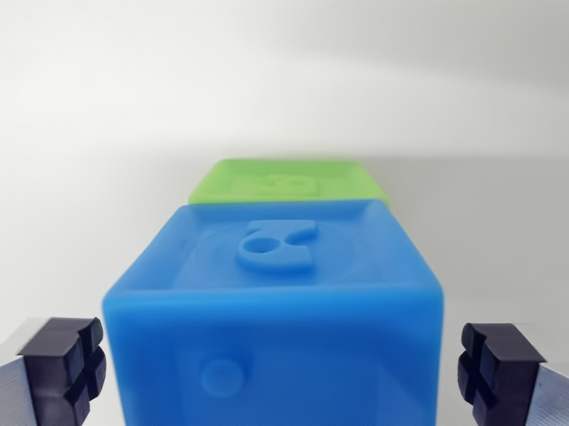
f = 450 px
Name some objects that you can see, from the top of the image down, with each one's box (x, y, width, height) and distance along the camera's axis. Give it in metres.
1. green plastic block: [189, 160, 198, 44]; 0.141 m
2. blue plastic block: [104, 201, 339, 225]; 0.070 m

